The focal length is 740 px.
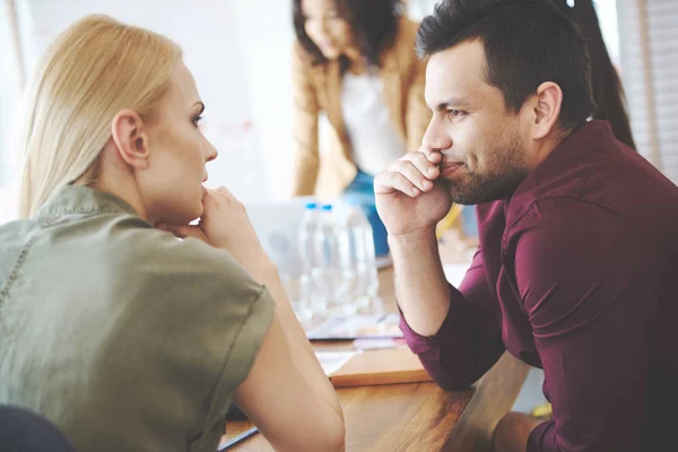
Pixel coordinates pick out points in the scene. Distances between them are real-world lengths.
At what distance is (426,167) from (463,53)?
0.69 ft

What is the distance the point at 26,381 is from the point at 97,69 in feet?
1.18

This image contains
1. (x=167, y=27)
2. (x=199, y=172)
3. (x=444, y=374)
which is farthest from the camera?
(x=167, y=27)

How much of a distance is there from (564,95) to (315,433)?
725 mm

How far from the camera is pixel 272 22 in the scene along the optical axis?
14.0 feet

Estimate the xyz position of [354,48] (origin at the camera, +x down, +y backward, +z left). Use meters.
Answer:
(-0.63, -2.63, -0.05)

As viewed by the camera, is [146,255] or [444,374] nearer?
[146,255]

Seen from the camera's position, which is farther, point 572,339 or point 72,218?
point 572,339

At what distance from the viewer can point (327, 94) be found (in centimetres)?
273

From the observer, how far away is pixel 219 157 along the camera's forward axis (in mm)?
4414

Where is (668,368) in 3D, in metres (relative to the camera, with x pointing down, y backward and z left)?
(0.21, -1.09, -0.49)

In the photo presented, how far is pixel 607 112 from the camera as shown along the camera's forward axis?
1.76m

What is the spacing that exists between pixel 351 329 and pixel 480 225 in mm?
367

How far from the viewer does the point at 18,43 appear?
3949mm

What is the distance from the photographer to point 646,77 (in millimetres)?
3600

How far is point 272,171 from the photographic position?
4422 millimetres

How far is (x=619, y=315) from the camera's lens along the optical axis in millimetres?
1046

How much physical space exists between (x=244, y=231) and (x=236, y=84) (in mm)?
3416

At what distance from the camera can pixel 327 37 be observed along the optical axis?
2607mm

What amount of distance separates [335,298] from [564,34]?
3.18 feet

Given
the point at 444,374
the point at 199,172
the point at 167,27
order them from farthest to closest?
the point at 167,27, the point at 444,374, the point at 199,172

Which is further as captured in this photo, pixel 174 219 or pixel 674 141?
pixel 674 141

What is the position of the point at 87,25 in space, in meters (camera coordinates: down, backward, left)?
(-0.24, -0.89, 0.30)
